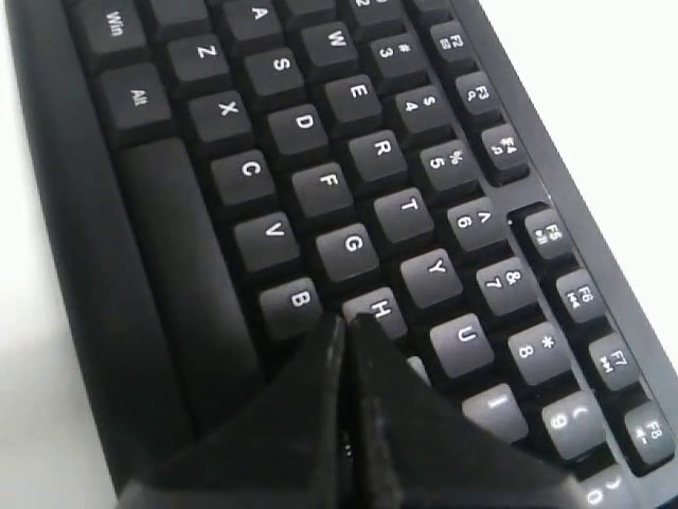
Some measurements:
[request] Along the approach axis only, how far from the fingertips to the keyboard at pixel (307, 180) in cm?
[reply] Approximately 3.8 cm.
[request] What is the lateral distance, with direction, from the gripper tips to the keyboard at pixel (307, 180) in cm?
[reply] Should be 0.9 cm left.
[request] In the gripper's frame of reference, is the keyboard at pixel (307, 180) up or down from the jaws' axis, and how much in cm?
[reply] Target offset 3.7 cm up.
